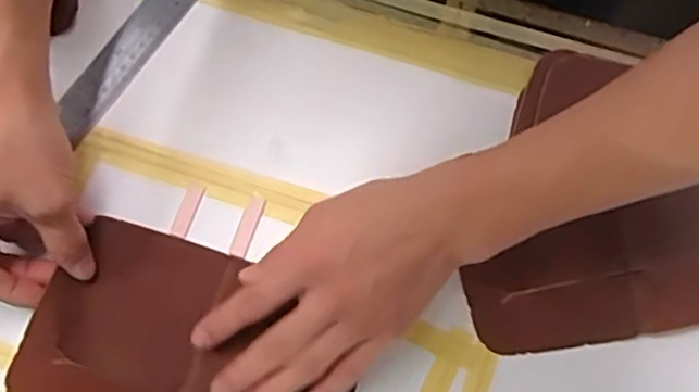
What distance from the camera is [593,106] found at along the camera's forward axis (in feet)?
1.172

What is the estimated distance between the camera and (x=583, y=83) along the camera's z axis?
450mm

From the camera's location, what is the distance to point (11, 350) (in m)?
0.407

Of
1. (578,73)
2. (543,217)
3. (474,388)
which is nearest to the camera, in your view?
(543,217)

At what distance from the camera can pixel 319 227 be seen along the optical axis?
388 mm

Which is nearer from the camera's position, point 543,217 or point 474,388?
point 543,217

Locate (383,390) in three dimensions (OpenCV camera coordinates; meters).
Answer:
(0.020, 0.117, 0.403)

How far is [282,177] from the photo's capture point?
1.437 feet

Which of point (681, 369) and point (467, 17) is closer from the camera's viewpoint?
point (681, 369)

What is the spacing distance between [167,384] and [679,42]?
1.098 ft

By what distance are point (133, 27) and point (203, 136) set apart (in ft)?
0.316

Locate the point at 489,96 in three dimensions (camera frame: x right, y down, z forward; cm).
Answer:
(9.3, -6.6, 46.2)

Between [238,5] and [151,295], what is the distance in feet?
0.687

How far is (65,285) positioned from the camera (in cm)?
40.4

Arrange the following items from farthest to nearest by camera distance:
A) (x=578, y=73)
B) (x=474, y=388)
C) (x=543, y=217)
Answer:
(x=578, y=73) → (x=474, y=388) → (x=543, y=217)

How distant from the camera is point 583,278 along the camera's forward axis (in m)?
0.416

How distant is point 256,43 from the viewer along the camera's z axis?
47.5 centimetres

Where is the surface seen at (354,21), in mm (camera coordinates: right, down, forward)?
(3, -120, 477)

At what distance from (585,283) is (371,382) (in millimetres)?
144

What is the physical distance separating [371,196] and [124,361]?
7.08 inches

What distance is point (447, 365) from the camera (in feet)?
1.337

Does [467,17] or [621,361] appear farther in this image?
[467,17]

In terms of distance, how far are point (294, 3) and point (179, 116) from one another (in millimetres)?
114
